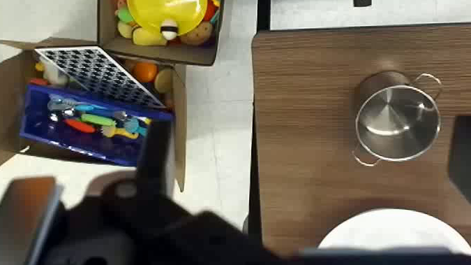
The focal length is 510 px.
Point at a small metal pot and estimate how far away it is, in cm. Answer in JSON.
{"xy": [395, 109], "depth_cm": 67.0}
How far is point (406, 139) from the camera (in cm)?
67.2
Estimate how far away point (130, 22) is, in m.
1.34
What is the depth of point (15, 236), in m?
0.10
